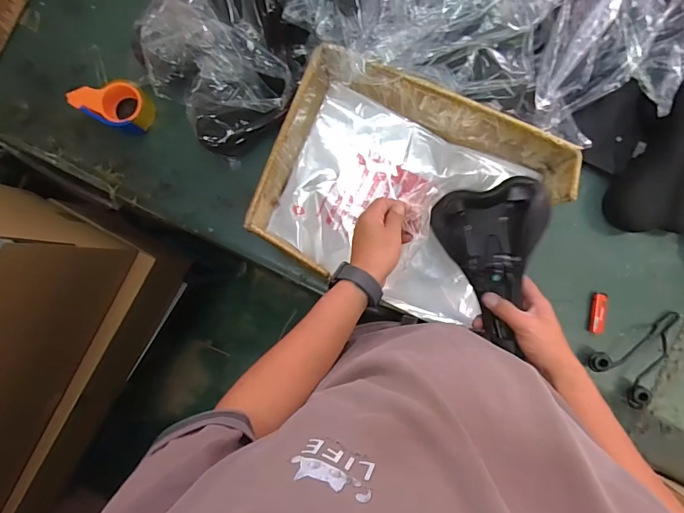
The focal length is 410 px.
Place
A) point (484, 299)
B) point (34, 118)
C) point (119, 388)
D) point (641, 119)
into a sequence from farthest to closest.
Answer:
point (119, 388) > point (34, 118) > point (641, 119) > point (484, 299)

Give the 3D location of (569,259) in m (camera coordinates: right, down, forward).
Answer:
(0.435, 0.006, 0.786)

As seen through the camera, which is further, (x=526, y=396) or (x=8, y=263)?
(x=8, y=263)

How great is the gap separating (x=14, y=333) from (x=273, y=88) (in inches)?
23.06

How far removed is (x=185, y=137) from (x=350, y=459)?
73.8 centimetres

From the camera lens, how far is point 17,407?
77.1 centimetres

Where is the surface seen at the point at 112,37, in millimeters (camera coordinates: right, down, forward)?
(-479, -456, 857)

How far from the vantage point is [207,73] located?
0.670 meters

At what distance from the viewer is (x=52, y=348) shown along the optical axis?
2.590 ft

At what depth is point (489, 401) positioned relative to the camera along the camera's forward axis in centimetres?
31.4

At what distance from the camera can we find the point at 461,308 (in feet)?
2.282

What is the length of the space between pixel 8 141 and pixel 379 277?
0.852m

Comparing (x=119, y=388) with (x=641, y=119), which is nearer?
(x=641, y=119)

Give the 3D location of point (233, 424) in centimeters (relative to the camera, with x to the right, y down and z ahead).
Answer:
(-9.6, 14.7, 36.1)

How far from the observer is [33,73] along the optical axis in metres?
0.829

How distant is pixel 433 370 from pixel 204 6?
0.630 m

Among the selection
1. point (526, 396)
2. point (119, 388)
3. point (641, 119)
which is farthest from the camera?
point (119, 388)

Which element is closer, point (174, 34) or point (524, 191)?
point (524, 191)

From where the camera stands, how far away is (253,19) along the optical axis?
0.636 meters

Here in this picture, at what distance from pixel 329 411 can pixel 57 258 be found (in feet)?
2.050

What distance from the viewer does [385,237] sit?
0.550 m

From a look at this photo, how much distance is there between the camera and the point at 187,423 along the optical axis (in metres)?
0.365

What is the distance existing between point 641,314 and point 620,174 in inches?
10.38
